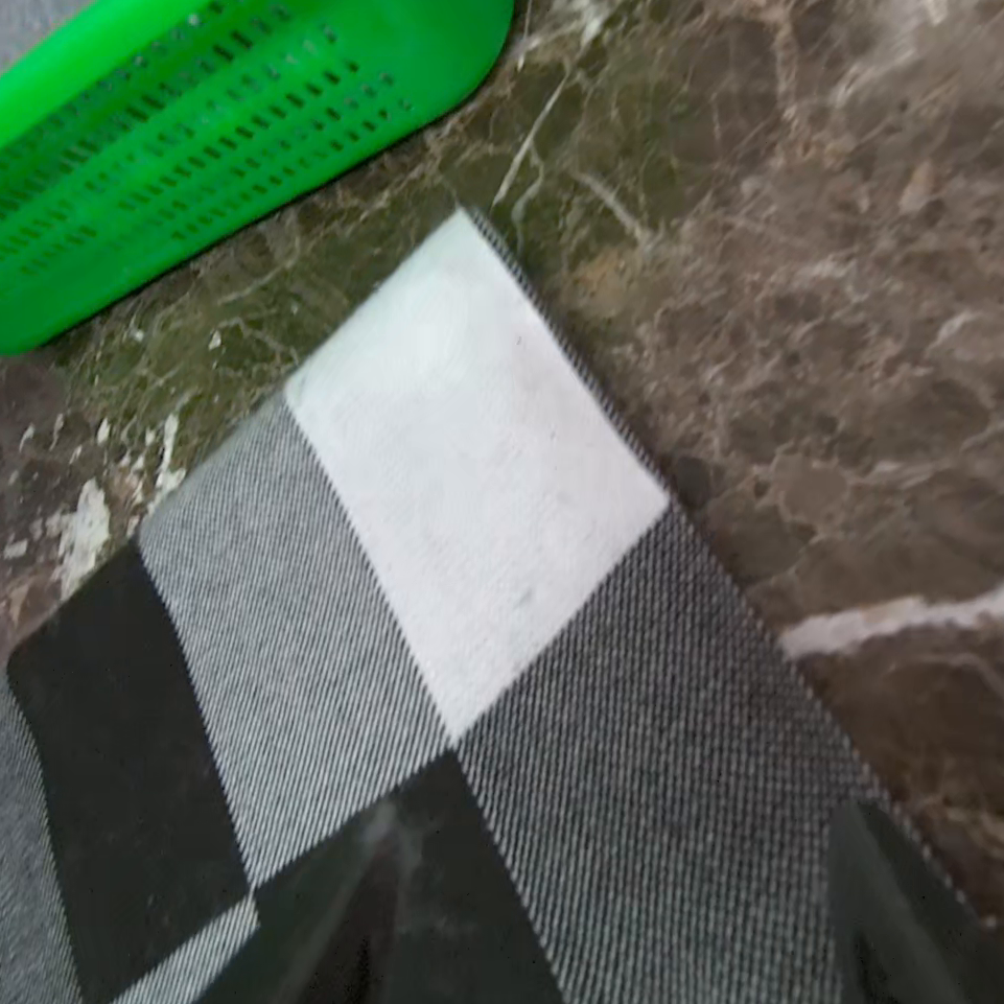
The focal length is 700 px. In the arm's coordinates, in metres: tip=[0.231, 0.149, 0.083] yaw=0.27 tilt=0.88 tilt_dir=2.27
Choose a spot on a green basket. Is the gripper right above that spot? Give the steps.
Green basket: at (314, 20)
Spot straight below the gripper: (737, 798)
Error right in the image ≈ -0.088 m
Error up in the image ≈ 0.179 m
Image right, in the arm's axes = (cos(yaw), sin(yaw)) = (cos(0.27), sin(0.27)) = (0.964, 0.267)
Image up, in the arm's axes = (-sin(yaw), cos(yaw)) = (-0.267, 0.964)
Move = error right × image right + error up × image up = -0.088 × (0.964, 0.267) + 0.179 × (-0.267, 0.964) = (-0.133, 0.149) m
Goal = tip + move = (0.231, 0.149) + (-0.133, 0.149) = (0.098, 0.298) m
Distance to move = √((-0.133)² + 0.149²) = 0.200 m
Lined up (within 0.02 m)? 0.200 ≥ 0.02, so no
